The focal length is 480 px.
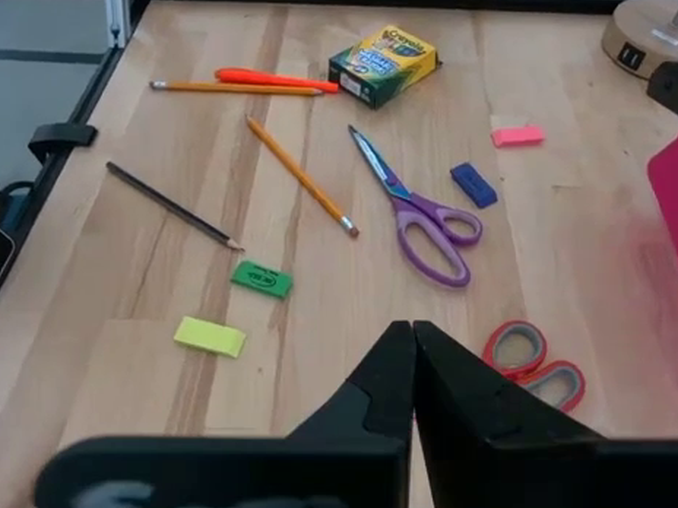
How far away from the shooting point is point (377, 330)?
0.358m

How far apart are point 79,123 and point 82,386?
0.287 metres

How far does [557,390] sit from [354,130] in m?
0.302

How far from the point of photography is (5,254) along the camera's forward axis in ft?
1.266

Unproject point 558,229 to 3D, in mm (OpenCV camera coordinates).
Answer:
(194, -21, 408)

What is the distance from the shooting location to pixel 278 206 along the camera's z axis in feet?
1.405

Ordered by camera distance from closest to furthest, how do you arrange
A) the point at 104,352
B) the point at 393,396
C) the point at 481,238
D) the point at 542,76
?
the point at 393,396 < the point at 104,352 < the point at 481,238 < the point at 542,76

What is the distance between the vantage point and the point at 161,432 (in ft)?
1.050

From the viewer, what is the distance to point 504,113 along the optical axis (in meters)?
0.496

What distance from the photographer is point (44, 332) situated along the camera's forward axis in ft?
1.194

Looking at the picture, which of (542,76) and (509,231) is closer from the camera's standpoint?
(509,231)

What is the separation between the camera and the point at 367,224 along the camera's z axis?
41.5 centimetres

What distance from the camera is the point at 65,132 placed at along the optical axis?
1.563 ft

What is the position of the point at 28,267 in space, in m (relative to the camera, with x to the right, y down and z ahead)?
(-0.253, 0.011, 0.396)

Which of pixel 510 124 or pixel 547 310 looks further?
pixel 510 124

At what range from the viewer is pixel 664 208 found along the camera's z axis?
1.139ft

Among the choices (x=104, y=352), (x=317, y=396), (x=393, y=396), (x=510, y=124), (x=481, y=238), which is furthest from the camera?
(x=510, y=124)

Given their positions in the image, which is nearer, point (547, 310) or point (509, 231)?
point (547, 310)

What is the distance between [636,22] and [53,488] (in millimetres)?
682

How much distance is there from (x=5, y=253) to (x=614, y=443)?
1.487 ft

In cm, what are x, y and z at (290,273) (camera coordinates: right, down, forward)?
(-3.9, 1.6, 38.8)

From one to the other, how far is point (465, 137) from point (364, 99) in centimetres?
11.3

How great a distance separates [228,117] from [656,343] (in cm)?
44.0
